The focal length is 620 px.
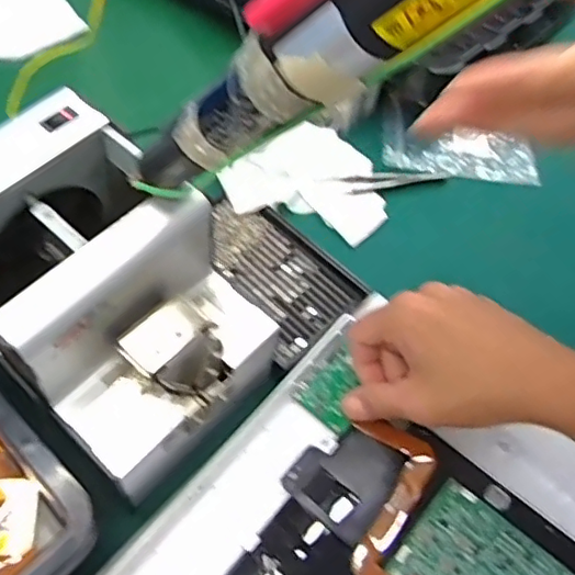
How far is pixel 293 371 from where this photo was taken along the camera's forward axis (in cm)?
40.7

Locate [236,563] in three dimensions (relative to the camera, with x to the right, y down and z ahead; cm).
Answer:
(-3.0, 15.6, 35.3)

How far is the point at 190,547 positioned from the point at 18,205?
215 mm

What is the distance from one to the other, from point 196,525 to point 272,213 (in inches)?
9.09

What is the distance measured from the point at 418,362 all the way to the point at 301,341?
0.097m

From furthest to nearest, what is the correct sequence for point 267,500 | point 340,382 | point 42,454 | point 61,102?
1. point 340,382
2. point 267,500
3. point 61,102
4. point 42,454

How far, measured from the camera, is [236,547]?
0.355 m

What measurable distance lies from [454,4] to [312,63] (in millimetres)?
48

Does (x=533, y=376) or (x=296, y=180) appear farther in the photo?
(x=296, y=180)

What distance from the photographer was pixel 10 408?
31.5cm

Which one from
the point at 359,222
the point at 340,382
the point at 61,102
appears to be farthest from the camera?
the point at 359,222

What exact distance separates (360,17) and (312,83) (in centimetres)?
3.1

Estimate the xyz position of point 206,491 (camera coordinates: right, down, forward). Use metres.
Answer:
(-0.049, 0.121, 0.368)

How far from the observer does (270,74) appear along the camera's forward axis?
20.2cm

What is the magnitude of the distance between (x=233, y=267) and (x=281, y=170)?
0.367 feet

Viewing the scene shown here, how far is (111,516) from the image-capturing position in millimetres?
371

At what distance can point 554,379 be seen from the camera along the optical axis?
0.331m

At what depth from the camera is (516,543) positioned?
369 millimetres

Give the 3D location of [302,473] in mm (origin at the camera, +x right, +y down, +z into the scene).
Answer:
(8, 113, 382)

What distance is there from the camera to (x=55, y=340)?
0.279 metres

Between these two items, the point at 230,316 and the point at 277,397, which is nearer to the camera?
the point at 230,316

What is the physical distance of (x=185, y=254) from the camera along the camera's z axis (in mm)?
362
